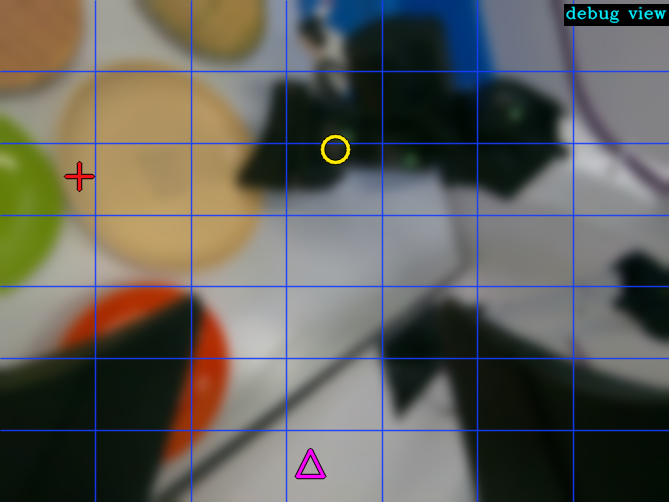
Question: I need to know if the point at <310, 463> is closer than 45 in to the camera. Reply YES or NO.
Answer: YES

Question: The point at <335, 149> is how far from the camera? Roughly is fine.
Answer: approximately 14 in

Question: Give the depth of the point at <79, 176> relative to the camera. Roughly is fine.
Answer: approximately 13 in

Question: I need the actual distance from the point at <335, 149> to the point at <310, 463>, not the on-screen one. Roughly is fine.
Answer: approximately 14 in

